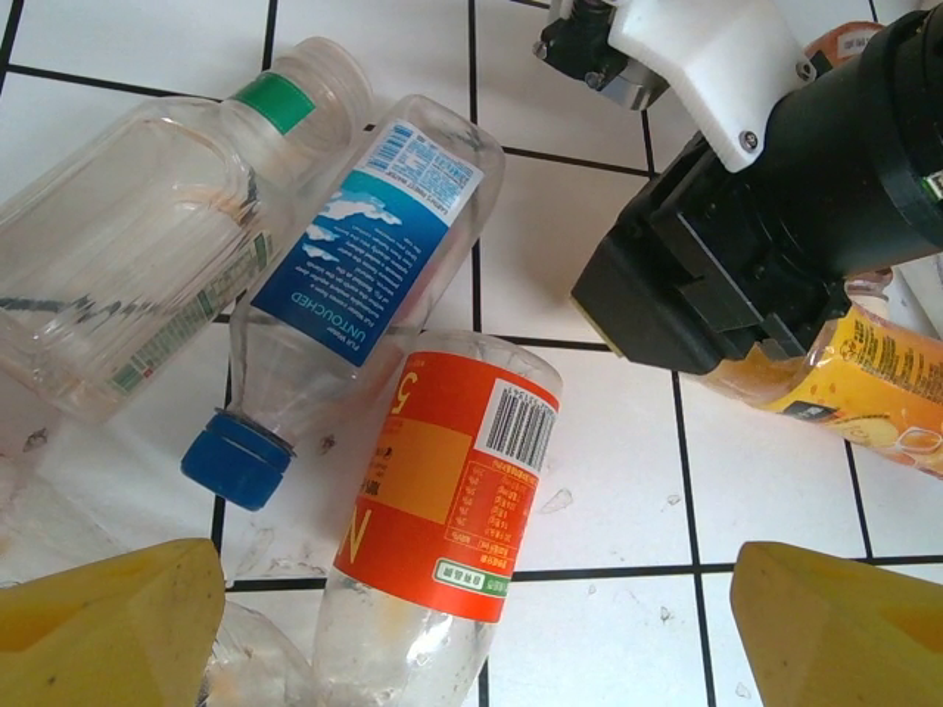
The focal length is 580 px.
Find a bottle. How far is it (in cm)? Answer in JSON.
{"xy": [321, 335], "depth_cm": 18.2}
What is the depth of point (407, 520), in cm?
17.5
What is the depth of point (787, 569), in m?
0.08
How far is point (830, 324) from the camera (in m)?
0.23
